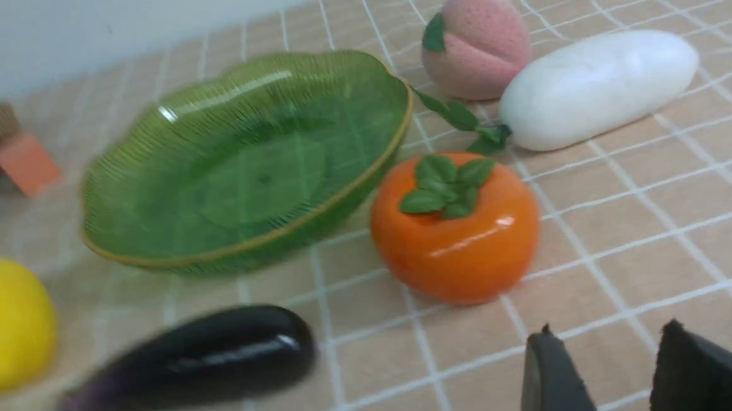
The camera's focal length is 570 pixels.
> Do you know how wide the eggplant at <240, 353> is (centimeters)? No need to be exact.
~4 cm
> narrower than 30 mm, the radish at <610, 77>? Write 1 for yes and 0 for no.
0
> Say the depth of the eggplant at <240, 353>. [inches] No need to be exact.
~11 in
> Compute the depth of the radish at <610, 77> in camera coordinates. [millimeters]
~345 mm
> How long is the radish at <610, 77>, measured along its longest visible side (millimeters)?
~124 mm
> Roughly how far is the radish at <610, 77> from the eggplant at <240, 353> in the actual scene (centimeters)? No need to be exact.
~26 cm
